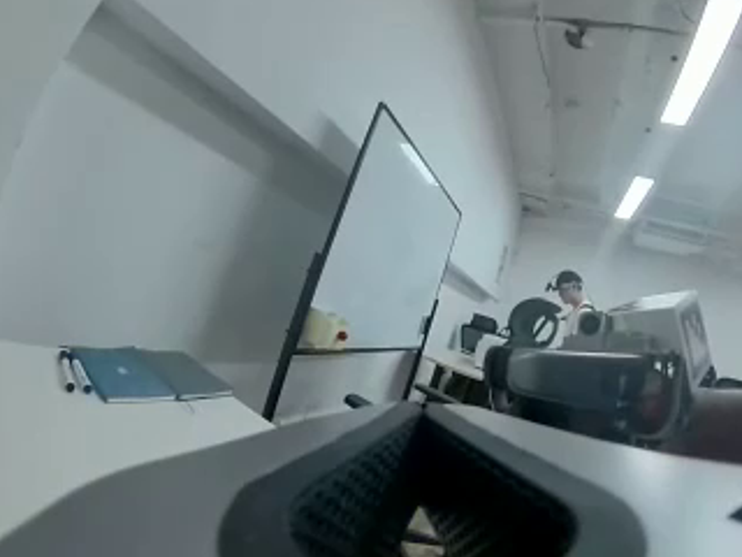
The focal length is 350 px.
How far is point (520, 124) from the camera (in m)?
3.262
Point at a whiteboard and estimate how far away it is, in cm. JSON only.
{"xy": [386, 256], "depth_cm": 142.3}
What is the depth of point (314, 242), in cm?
148.0
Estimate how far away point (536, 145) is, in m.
3.522
